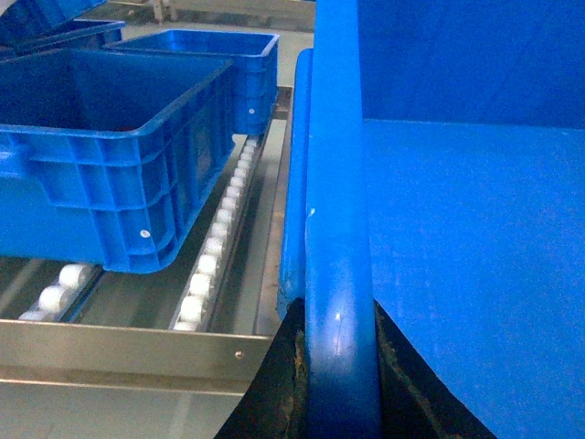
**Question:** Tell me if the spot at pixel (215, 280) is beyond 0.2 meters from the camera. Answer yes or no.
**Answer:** Yes.

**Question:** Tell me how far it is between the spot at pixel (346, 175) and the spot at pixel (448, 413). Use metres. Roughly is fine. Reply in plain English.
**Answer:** Straight-line distance, the spot at pixel (346, 175) to the spot at pixel (448, 413): 0.06 meters.

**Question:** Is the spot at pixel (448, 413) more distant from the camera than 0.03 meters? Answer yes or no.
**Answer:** Yes.

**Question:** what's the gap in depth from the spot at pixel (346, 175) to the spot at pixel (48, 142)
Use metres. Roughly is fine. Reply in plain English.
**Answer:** The depth of the spot at pixel (48, 142) minus the depth of the spot at pixel (346, 175) comes out to 0.23 meters.

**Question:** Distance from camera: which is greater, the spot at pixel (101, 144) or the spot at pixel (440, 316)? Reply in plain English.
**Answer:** Looking at the spot at pixel (101, 144) and the spot at pixel (440, 316), the one further back is the spot at pixel (101, 144).

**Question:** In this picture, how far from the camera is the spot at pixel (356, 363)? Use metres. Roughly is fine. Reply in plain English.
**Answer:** The spot at pixel (356, 363) has a depth from the camera of 0.07 meters.

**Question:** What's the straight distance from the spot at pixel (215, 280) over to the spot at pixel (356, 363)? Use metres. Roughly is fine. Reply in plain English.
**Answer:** Measured point to point, the spot at pixel (215, 280) and the spot at pixel (356, 363) are 0.39 meters apart.

